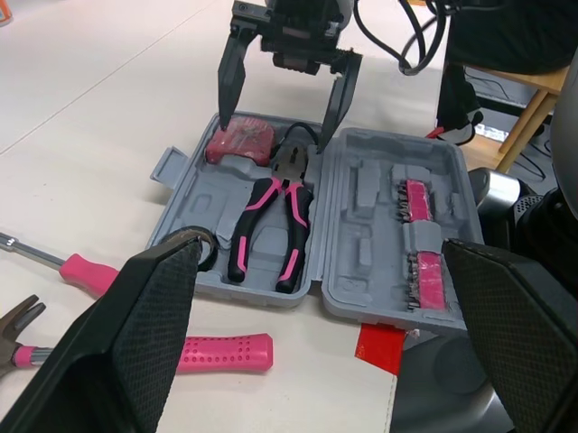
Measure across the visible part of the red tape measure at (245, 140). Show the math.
Physical size ~ 6.1 cm
Endpoints: (211, 139), (275, 141)
Size in the image = sqrt((275 - 211)**2 + (141 - 139)**2) = 64 px
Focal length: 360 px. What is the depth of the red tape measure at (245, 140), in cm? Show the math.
Depth = focal length * physical size / size in the image = 360 * 6.1 / 64 = 34.3 cm
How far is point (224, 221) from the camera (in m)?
0.287
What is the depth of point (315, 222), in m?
0.284
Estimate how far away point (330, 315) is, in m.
0.247
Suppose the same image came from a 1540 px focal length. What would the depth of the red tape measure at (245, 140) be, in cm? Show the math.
Depth = focal length * physical size / size in the image = 1540 * 6.1 / 64 = 146.8 cm
